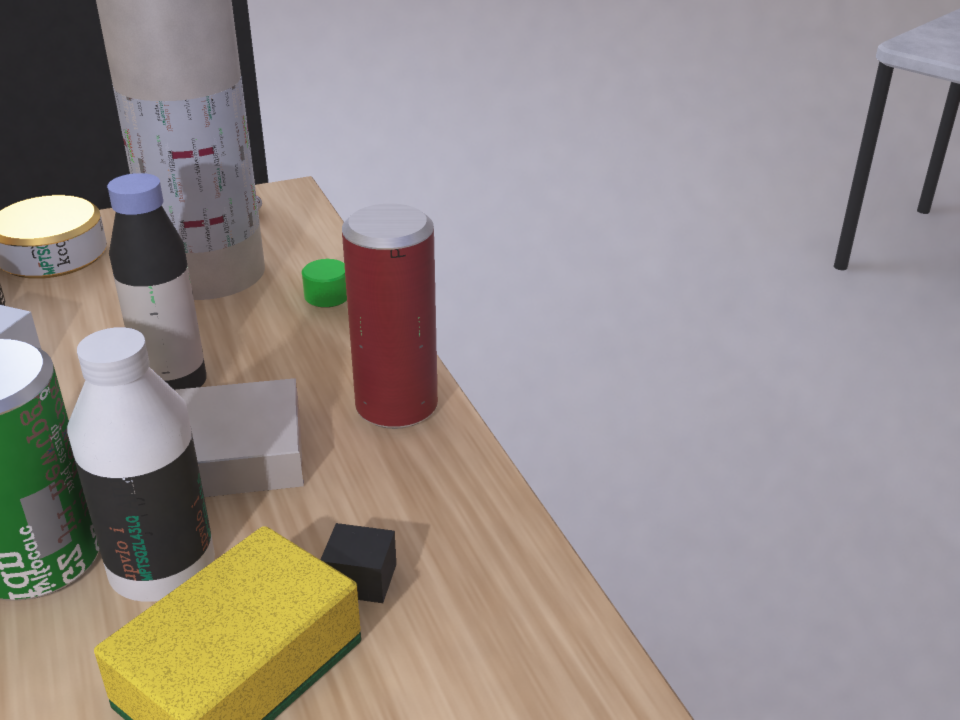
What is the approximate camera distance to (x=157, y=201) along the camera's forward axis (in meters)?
0.61

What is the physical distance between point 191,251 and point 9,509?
305 millimetres

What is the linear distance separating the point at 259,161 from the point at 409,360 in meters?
0.69

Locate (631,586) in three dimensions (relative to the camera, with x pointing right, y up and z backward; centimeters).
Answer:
(20.6, -30.8, -140.4)

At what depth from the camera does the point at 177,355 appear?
0.66 meters

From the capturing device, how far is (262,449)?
59.0 centimetres

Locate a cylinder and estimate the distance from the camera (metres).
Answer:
(324, 283), 0.759 metres

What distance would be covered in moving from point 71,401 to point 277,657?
299 millimetres

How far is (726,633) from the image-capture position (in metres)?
1.34

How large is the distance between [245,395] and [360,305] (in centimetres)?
9.7

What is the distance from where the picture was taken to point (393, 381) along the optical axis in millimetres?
624

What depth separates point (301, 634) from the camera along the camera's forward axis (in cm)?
46.3

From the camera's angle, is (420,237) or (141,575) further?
(420,237)

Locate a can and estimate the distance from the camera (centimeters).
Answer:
(392, 313), 59.8 centimeters

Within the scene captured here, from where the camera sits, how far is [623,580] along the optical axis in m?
1.41

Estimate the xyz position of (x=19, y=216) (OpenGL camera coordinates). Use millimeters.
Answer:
(-365, 114, -817)

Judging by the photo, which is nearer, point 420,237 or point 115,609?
point 115,609

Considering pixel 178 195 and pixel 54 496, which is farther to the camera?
pixel 178 195

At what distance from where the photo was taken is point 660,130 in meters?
2.78
